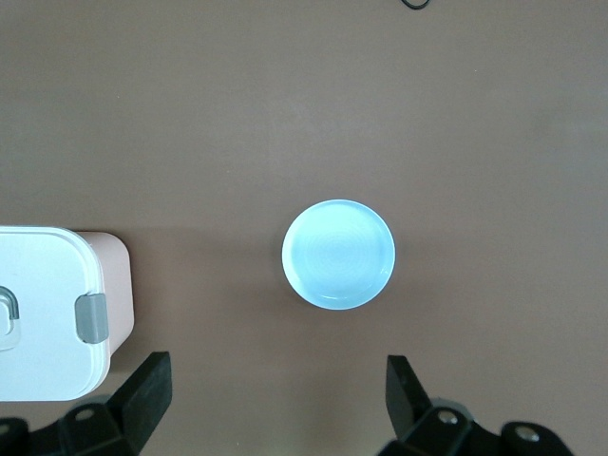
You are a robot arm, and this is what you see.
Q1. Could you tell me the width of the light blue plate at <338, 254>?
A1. 7 in

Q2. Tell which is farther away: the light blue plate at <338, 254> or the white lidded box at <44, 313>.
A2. the light blue plate

